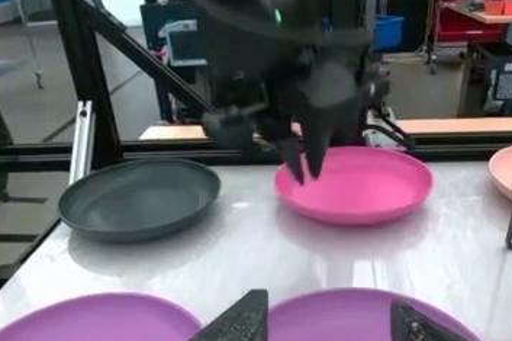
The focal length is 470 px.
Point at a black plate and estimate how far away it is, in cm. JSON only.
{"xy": [138, 200], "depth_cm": 60.7}
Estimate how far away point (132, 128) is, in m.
2.99
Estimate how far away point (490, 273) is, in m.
0.45
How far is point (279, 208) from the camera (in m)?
0.57
